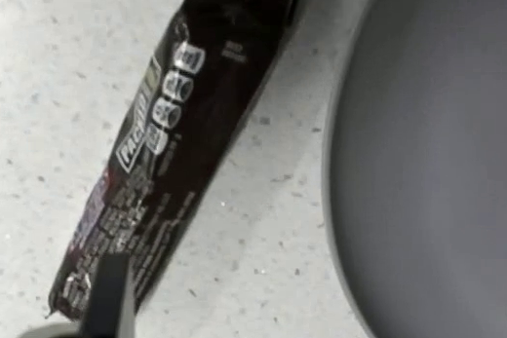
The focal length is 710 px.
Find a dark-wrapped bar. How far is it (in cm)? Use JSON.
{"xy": [178, 137], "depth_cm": 20.1}
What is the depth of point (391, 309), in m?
0.25
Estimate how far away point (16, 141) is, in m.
0.24
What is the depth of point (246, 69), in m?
0.20
